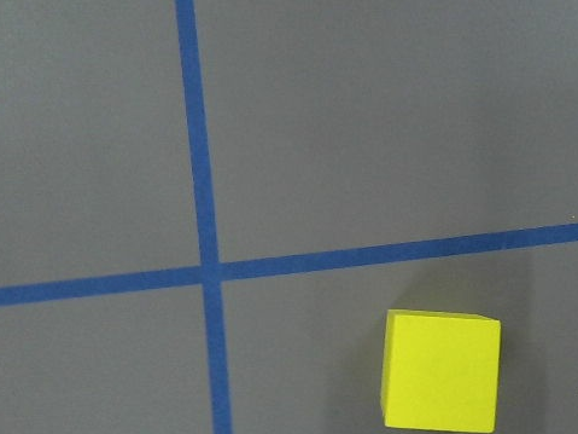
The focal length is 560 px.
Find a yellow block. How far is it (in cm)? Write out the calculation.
Pixel: (442, 356)
Edges: (436, 430), (444, 313)
Apparent size = sqrt((444 - 436)**2 + (430 - 313)**2) = 117 px
Actual size ~ 5.2 cm
Depth = focal length * actual size / apparent size = 560 * 5.2 / 117 = 24.9 cm
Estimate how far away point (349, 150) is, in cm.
30.1
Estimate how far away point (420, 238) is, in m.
0.30
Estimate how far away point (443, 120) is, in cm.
30.4
